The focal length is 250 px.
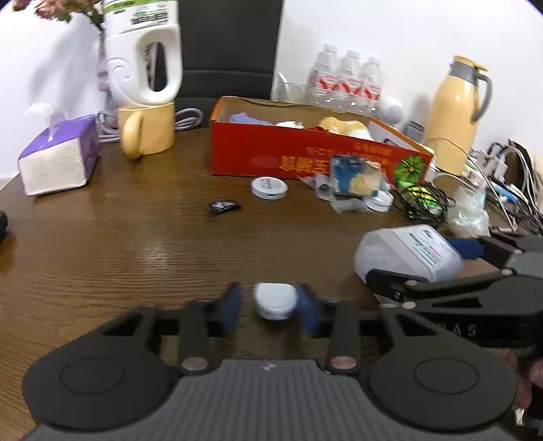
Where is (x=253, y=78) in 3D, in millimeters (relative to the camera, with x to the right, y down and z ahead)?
(-34, -298, 446)

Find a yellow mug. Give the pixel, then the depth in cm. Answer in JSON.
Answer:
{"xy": [146, 129], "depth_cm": 31.7}

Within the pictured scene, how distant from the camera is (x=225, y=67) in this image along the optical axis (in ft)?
1.403

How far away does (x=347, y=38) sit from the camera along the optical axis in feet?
1.603

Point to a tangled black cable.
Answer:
(421,201)

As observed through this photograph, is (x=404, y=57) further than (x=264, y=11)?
Yes

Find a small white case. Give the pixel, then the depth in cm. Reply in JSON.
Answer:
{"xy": [276, 300], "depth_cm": 14.8}

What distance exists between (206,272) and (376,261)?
12.6cm

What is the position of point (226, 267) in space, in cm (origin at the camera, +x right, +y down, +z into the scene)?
(-3.4, 3.1, 19.1)

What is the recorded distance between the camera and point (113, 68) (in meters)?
0.247

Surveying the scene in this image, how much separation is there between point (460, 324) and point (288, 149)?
255mm

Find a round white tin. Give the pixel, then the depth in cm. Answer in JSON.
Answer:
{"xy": [269, 187], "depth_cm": 28.1}

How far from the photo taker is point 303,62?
1.735ft

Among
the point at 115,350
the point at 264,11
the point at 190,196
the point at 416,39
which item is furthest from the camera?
the point at 416,39

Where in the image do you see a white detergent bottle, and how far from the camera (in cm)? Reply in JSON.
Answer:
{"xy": [142, 57], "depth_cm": 26.8}

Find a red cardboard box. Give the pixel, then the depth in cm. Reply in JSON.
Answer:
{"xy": [271, 152], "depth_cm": 29.0}

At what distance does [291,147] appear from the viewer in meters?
0.289

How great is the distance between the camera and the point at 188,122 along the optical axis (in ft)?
1.475

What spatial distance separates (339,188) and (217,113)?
0.597 ft

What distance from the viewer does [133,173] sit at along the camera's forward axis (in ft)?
0.958

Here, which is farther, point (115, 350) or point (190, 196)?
point (190, 196)

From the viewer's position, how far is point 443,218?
0.926 feet

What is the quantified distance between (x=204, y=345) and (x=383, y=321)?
0.063m
